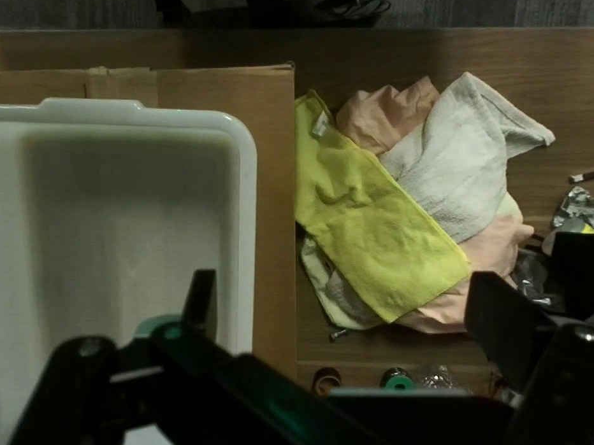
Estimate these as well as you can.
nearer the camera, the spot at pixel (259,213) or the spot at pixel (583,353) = the spot at pixel (583,353)
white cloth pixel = (451,163)
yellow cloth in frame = 1
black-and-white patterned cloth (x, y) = black-and-white patterned cloth not found
